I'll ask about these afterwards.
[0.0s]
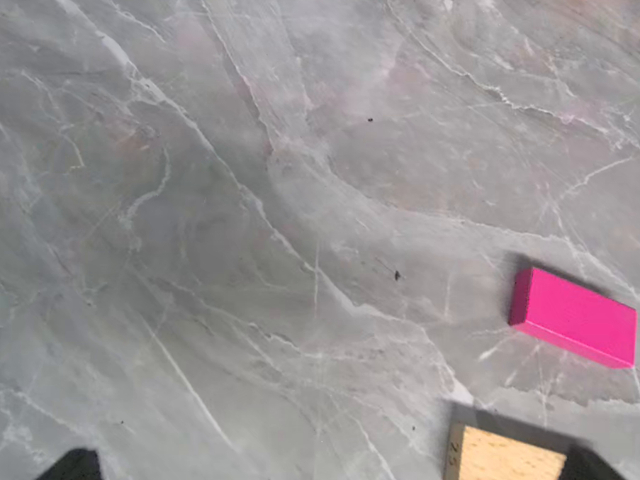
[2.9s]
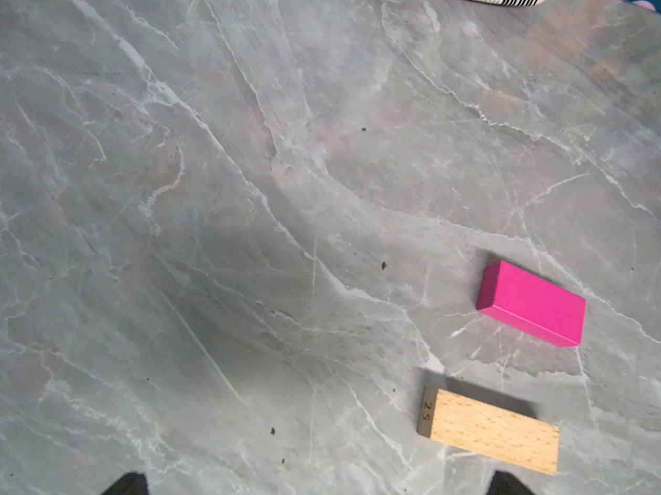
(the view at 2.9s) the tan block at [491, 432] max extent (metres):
0.078
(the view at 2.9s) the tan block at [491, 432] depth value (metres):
0.186
